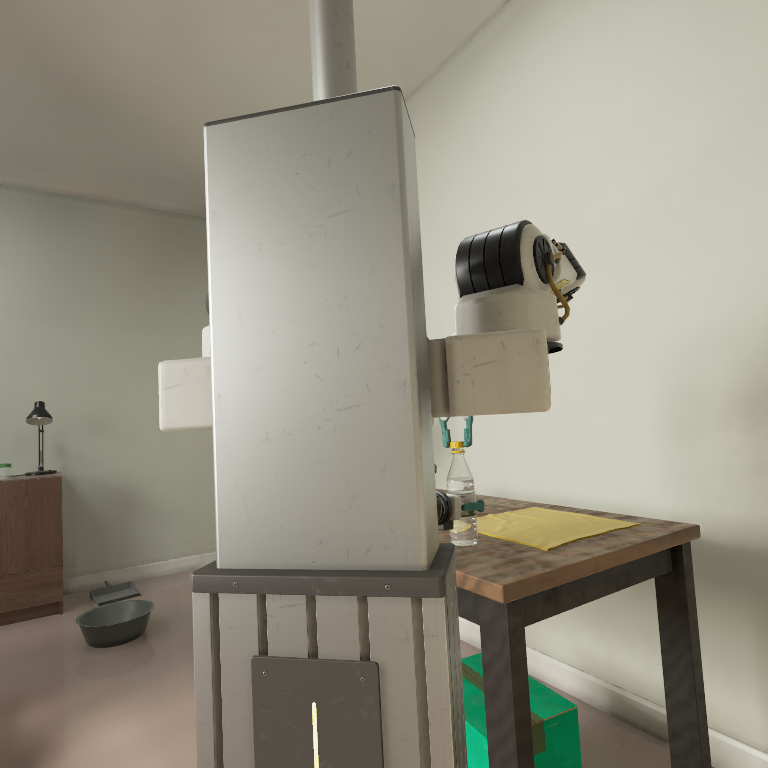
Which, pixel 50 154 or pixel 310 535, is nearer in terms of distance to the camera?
pixel 310 535

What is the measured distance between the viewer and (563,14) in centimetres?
185.7

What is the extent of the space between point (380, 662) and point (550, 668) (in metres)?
1.848

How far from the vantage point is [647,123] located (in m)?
1.597

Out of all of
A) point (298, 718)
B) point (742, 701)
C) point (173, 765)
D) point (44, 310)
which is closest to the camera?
point (298, 718)

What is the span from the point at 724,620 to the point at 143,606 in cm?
265.3

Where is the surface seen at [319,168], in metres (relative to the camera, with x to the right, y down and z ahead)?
(-0.057, -0.191, 0.451)

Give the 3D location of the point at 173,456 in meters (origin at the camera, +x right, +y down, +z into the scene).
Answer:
(-1.554, 0.535, 3.762)

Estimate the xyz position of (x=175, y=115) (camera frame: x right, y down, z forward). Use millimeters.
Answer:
(-1110, -1429, 2713)

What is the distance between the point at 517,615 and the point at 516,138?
185.0 cm

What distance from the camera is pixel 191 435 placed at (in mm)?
3842

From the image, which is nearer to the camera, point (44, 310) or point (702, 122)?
point (702, 122)

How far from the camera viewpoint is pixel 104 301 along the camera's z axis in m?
3.607

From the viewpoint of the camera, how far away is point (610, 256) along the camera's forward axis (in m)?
1.708

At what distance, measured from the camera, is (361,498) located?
0.426 meters

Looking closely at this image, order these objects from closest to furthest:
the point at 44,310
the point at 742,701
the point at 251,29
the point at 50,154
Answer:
the point at 742,701, the point at 251,29, the point at 50,154, the point at 44,310

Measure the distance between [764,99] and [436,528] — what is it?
154.9cm

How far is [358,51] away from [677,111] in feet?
4.759

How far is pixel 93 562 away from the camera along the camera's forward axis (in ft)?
11.268

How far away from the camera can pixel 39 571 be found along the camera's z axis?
9.534 feet

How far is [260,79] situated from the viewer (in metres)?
2.467

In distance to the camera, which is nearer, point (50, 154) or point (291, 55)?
point (291, 55)

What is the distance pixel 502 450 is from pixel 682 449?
0.735m
